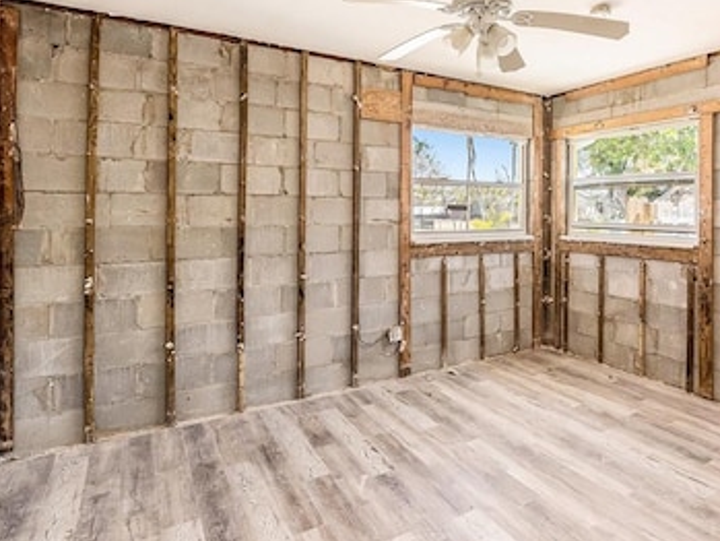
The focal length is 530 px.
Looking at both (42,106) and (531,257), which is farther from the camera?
(531,257)

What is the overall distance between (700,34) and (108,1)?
11.9 ft

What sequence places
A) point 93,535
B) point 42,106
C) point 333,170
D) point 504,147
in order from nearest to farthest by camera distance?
point 93,535, point 42,106, point 333,170, point 504,147

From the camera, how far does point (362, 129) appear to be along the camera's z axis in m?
4.18

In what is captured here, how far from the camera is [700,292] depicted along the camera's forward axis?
3.63 metres

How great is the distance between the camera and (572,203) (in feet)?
16.0

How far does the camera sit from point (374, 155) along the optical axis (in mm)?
4250

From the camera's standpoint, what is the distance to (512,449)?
316 centimetres

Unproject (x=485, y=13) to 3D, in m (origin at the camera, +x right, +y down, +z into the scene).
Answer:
(0.55, -1.13, 2.16)

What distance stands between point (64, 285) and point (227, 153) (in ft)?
4.03

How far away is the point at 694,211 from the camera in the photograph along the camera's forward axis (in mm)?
3753

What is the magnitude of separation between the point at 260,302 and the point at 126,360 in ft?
2.81

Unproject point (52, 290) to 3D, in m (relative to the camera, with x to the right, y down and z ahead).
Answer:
(-1.74, 0.07, 3.56)

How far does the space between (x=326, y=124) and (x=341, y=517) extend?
2655 mm

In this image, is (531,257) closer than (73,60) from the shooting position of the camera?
No

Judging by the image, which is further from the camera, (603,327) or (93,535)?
(603,327)

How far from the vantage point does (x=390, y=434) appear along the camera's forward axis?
349 cm

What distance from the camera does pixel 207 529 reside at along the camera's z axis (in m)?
2.66

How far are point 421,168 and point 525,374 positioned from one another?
197 cm

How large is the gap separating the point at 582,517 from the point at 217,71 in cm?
343

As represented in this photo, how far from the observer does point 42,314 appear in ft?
11.7

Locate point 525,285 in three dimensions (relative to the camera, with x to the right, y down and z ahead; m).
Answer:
(1.64, 0.14, 5.06)

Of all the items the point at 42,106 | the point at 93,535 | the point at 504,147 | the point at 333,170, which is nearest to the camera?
the point at 93,535
